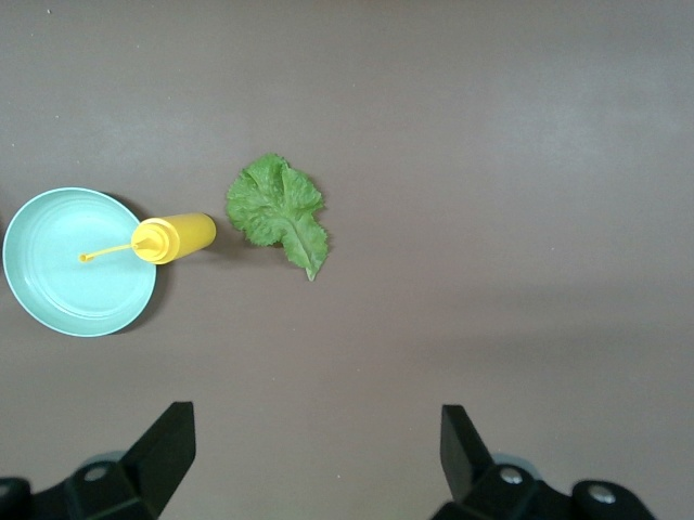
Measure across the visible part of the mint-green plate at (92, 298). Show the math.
Physical size ≈ 19.6 cm
Edge pixels: (51, 191), (104, 333)
Size in the image = √((104 - 51)² + (333 - 191)²) = 152 px
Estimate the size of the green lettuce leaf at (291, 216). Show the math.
Physical size ≈ 14.0 cm
Edge pixels: (236, 180), (326, 238)
Size in the image = √((326 - 236)² + (238 - 180)²) = 107 px
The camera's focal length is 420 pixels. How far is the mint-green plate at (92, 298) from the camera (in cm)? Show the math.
Distance from the camera = focal length × physical size / size in the image = 420 × 19.6 / 152 = 54.2 cm
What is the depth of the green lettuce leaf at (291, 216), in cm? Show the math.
Distance from the camera = focal length × physical size / size in the image = 420 × 14.0 / 107 = 55.0 cm
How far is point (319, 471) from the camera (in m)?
0.62
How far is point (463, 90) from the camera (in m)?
0.53
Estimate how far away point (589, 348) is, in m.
0.59
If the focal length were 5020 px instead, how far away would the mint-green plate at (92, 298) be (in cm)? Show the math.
Distance from the camera = focal length × physical size / size in the image = 5020 × 19.6 / 152 = 647.3 cm
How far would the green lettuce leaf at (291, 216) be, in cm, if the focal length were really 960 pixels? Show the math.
Distance from the camera = focal length × physical size / size in the image = 960 × 14.0 / 107 = 125.6 cm
